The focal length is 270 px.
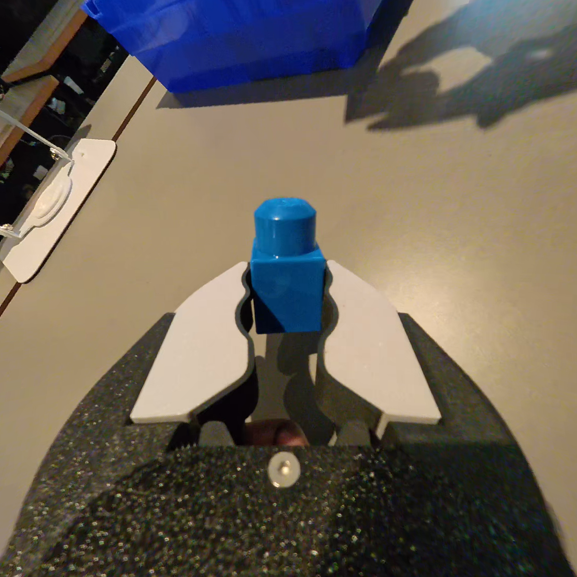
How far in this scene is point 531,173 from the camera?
0.134m

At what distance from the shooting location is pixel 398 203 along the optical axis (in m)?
0.160

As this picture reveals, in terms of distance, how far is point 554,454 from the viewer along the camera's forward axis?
0.098m

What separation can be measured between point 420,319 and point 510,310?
0.036m

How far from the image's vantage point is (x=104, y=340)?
0.235 metres

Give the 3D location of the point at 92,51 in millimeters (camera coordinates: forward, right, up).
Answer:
(1274, -936, 1131)

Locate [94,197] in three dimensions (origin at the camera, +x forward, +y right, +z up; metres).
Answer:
(0.348, -0.253, 0.118)

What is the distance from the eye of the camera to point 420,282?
0.455ft

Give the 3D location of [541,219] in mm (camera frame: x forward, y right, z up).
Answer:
(125, 118, 32)

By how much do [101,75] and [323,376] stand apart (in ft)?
7.711

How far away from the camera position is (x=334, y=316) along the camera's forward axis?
0.094 m

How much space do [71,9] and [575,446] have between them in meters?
2.070

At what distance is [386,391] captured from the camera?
69 mm

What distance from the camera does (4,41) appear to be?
4.931 feet

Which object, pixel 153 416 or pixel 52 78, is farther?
pixel 52 78

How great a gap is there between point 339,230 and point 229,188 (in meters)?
0.116

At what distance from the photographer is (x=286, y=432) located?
0.448ft

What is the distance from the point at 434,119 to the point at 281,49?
0.486 feet

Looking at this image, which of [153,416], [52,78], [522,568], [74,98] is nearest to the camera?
[522,568]

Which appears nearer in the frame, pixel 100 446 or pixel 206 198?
pixel 100 446

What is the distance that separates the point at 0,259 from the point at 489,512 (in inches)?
23.64

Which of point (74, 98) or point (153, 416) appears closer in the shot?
point (153, 416)

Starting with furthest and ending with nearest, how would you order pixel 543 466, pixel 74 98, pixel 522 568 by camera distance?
pixel 74 98 → pixel 543 466 → pixel 522 568
